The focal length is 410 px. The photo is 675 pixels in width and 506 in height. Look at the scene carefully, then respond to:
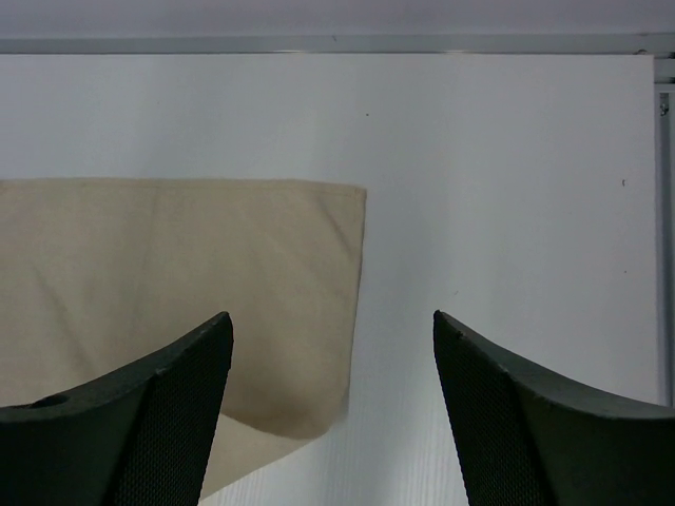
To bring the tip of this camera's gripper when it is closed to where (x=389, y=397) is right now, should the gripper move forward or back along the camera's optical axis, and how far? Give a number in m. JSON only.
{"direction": "forward", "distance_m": 0.256}

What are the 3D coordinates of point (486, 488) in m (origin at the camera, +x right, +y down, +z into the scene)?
(0.035, 0.054, 0.094)

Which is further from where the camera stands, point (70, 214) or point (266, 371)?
point (70, 214)

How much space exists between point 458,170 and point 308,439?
31.6 centimetres

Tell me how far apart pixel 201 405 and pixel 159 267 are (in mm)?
395

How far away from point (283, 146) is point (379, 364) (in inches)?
10.33

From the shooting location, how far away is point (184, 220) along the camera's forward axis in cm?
47.4

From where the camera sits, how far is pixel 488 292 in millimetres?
409

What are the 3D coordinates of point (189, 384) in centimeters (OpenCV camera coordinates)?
(-3.6, 3.2, 10.0)

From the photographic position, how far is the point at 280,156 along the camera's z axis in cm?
47.0

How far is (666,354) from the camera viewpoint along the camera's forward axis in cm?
38.7

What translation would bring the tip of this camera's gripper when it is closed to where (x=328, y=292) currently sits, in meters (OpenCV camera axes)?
(-0.006, 0.019, 0.284)

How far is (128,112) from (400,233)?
374 mm

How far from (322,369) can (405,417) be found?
0.094 m

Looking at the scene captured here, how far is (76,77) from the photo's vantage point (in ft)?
1.770

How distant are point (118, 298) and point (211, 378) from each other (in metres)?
0.410

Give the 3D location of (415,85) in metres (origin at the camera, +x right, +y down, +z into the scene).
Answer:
(0.089, -0.189, 0.460)

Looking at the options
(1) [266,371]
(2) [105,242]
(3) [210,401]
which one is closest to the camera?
(3) [210,401]

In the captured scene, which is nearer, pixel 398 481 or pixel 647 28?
pixel 398 481

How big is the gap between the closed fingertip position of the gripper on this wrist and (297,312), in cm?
29.1

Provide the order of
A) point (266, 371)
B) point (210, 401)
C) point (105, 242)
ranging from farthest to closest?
point (105, 242)
point (266, 371)
point (210, 401)

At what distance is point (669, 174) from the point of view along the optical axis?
16.49 inches

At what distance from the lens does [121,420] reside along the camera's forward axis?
0.228ft

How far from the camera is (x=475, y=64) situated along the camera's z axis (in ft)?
1.488

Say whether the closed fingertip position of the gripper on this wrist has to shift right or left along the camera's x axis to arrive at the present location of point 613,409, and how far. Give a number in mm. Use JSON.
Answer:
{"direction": "right", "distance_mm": 43}

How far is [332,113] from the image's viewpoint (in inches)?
18.49
